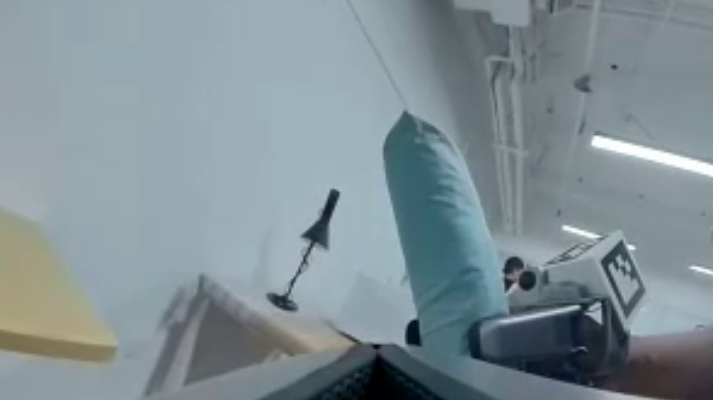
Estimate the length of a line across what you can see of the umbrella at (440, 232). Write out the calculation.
Real span ≈ 6.2 cm
Edges: (401, 241), (486, 222)
Span in the image = sqrt((486 - 401)^2 + (241 - 222)^2) = 87 px
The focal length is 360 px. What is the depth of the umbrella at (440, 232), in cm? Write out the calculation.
Depth = focal length * real span / span in the image = 360 * 6.2 / 87 = 25.7 cm
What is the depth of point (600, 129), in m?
4.308
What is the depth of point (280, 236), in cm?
174.0
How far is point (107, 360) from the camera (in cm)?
48.5
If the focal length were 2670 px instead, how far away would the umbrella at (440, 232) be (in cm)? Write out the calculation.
Depth = focal length * real span / span in the image = 2670 * 6.2 / 87 = 190.3 cm
